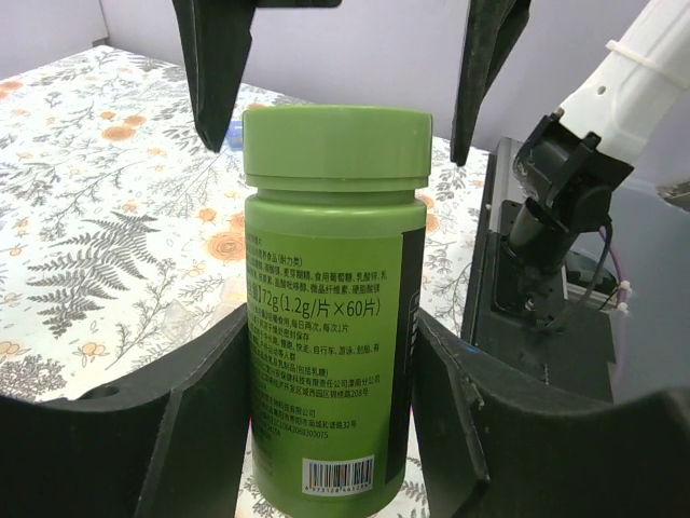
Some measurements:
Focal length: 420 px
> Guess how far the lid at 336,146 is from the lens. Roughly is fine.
about 4 inches
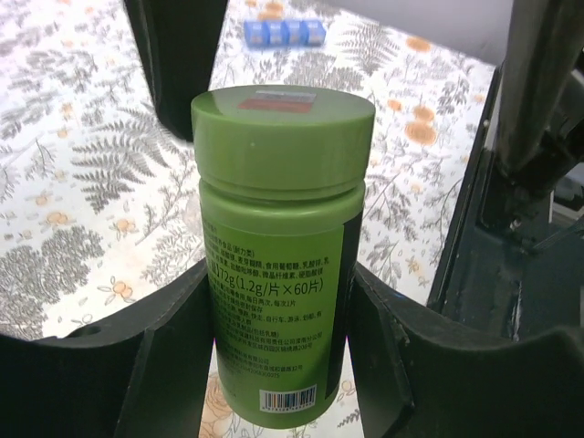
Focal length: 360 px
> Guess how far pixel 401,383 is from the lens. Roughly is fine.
about 3 inches
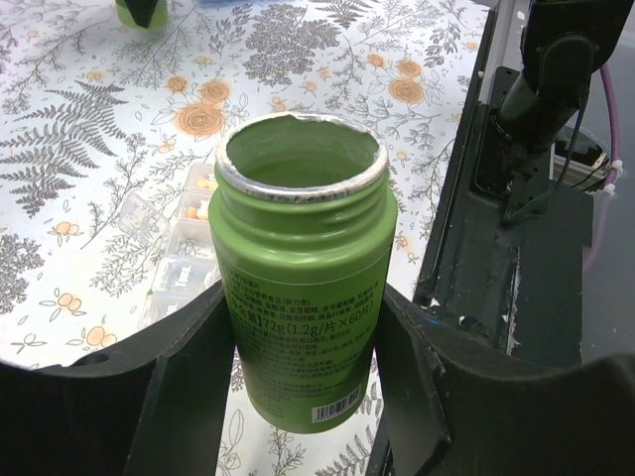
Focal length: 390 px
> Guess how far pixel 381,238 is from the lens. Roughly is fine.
about 4 inches
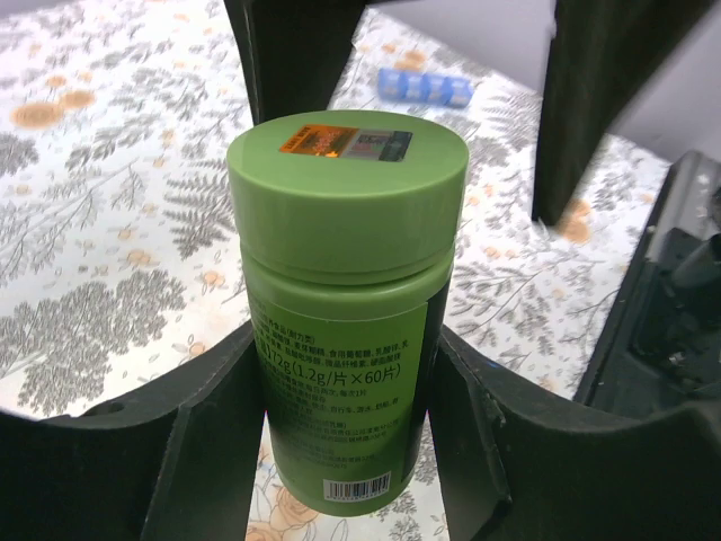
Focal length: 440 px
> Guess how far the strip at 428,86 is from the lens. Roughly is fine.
about 21 inches
